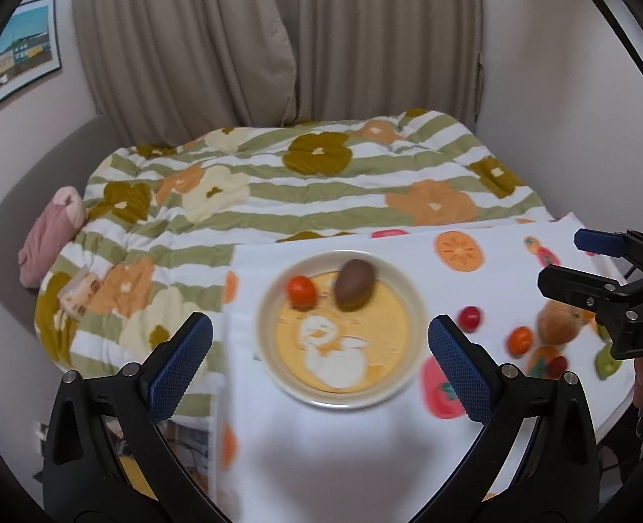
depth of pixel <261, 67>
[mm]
Approx. 836 millimetres.
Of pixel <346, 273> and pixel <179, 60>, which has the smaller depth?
Pixel <346, 273>.
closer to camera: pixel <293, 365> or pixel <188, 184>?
Pixel <293, 365>.
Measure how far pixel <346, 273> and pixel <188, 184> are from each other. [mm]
Approx. 802 millimetres.
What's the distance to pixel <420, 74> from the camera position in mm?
Approx. 996 millimetres.
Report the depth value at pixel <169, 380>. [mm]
Approx. 69 millimetres.
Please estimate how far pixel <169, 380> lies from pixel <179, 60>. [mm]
Approx. 1349 millimetres.
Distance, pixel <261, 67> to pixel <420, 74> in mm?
Approx. 805 millimetres.
